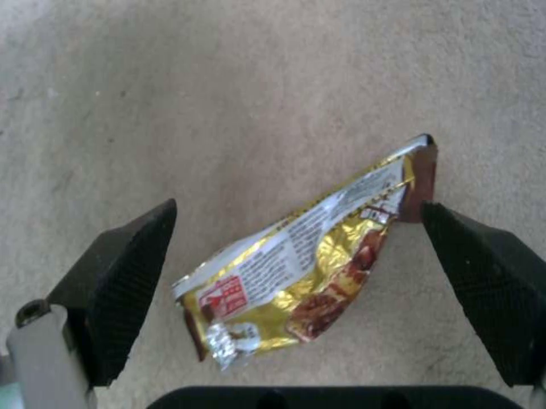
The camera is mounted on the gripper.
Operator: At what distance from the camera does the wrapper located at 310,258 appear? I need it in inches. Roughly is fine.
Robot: 8 inches
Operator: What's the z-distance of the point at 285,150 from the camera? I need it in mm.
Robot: 231 millimetres
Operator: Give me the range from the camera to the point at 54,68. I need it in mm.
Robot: 273 millimetres
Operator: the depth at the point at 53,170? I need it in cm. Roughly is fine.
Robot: 26 centimetres
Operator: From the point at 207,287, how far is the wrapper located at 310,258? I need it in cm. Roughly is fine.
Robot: 8 centimetres
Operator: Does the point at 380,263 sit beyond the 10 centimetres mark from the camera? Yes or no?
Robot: yes
